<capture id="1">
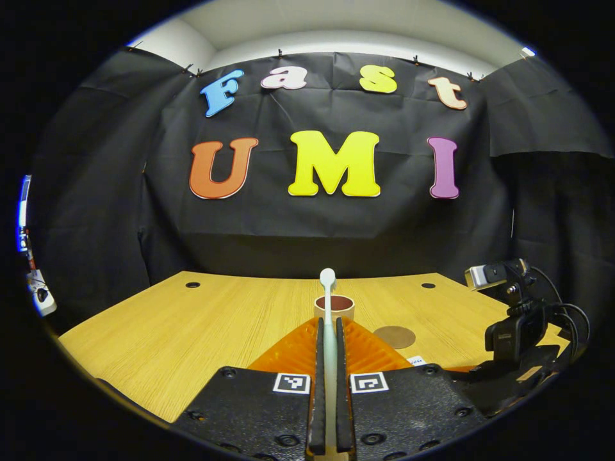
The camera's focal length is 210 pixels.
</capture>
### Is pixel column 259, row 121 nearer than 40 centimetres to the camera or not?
No.

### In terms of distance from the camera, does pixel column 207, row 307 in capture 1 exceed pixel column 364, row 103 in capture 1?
No.

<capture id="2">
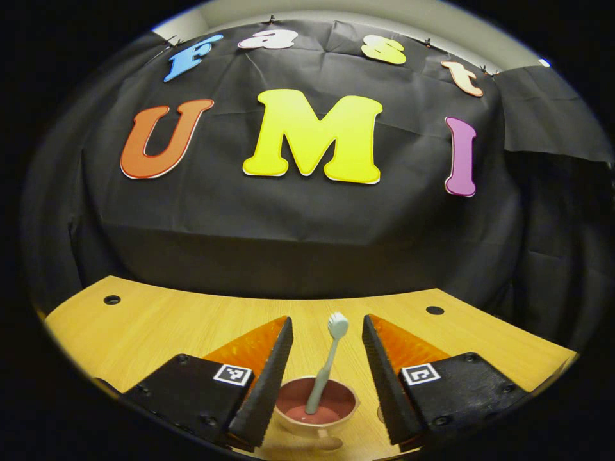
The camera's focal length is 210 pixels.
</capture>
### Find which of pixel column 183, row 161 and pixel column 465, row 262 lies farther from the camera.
pixel column 465, row 262

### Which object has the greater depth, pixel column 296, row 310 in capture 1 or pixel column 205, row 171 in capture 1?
pixel column 205, row 171 in capture 1

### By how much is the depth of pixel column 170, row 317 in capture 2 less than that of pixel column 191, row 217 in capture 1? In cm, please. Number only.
38.8

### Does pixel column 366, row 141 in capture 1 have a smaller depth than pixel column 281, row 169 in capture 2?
No.

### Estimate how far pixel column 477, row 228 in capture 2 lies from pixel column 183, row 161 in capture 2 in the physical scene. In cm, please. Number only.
86.6

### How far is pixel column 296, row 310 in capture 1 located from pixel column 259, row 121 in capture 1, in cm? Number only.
77.9

